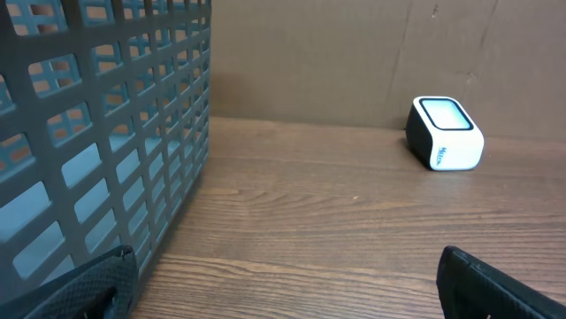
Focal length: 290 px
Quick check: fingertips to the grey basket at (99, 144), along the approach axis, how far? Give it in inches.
2.7 inches
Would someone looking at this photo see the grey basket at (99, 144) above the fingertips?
yes
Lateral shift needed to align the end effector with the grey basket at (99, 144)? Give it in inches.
3.8 inches to the left
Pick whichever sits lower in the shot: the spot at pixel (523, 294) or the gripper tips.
the spot at pixel (523, 294)
